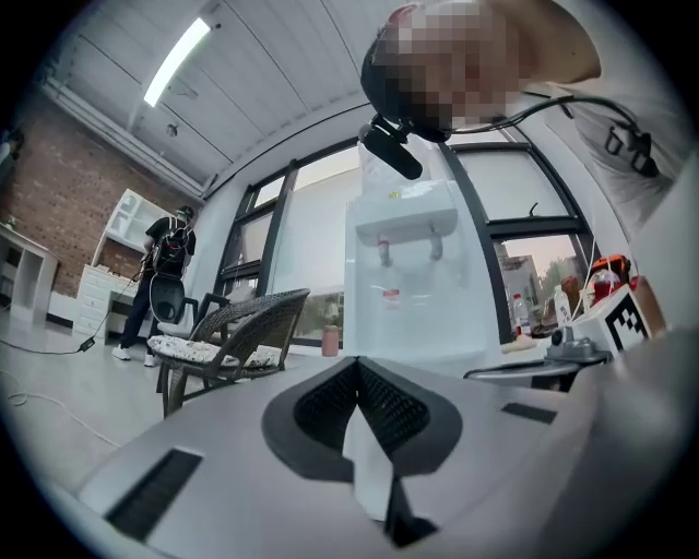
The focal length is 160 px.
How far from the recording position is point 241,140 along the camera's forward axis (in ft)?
5.284

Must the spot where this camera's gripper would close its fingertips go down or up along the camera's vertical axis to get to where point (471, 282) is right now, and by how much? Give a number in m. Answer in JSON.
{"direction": "up", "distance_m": 0.046}

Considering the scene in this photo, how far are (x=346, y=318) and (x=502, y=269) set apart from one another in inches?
39.96

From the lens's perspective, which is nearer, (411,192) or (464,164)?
(411,192)

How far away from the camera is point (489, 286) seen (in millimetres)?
257

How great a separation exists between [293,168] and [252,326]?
2.121 meters

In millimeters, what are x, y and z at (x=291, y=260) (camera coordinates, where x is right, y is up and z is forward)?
(-528, 157, 1370)

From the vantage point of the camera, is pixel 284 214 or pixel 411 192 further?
pixel 284 214

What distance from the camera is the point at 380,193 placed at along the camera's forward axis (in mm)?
396

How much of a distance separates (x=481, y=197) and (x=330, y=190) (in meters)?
1.256

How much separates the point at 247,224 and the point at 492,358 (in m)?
2.549

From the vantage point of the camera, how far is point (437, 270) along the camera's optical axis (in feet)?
1.081

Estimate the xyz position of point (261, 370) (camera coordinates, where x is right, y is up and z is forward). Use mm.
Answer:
(-250, -256, 388)

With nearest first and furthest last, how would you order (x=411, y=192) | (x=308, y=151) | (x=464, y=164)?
(x=411, y=192) → (x=464, y=164) → (x=308, y=151)

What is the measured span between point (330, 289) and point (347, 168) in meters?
1.252

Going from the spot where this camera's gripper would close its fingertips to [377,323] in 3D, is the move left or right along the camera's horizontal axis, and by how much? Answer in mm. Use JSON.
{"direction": "right", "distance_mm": 45}

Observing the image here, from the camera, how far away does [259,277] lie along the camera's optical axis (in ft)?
4.374

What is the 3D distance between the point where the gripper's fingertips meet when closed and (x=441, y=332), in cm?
24.7

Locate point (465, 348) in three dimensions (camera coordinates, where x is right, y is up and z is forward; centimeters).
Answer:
(20.0, -12.5, 24.5)

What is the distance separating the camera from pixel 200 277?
4.822ft

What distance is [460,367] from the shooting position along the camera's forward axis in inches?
9.02

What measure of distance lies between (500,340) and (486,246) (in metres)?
0.507

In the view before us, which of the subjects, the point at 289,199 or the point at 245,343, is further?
the point at 289,199

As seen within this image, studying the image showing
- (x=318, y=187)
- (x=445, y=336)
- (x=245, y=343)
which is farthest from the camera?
(x=318, y=187)

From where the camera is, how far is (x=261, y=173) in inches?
76.45

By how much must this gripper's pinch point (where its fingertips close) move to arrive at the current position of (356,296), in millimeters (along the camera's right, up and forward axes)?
(1, 15, 239)

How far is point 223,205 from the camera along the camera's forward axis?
1760mm
